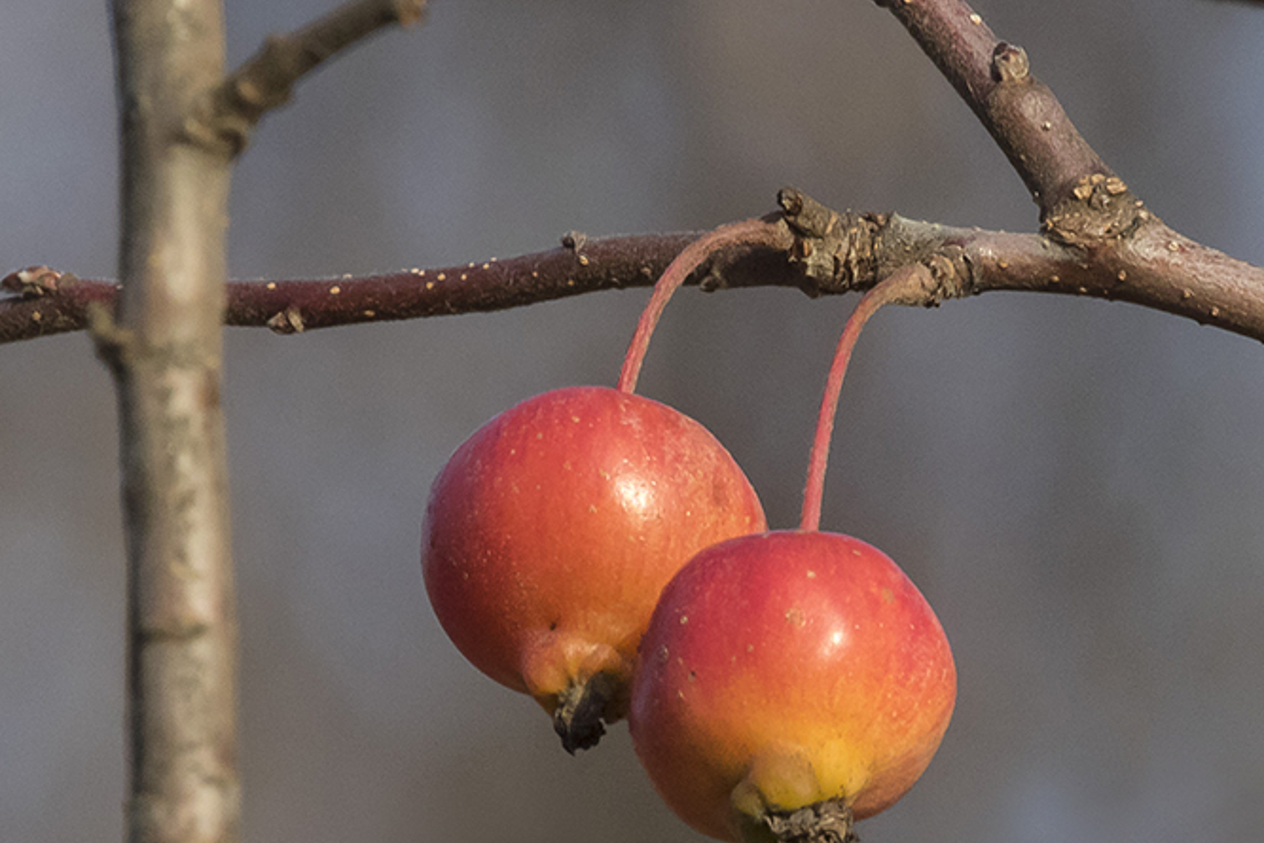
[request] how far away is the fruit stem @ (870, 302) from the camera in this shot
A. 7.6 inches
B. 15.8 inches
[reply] A.
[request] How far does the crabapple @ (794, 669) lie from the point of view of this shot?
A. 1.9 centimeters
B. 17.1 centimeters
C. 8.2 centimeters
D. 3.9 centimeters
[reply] B.
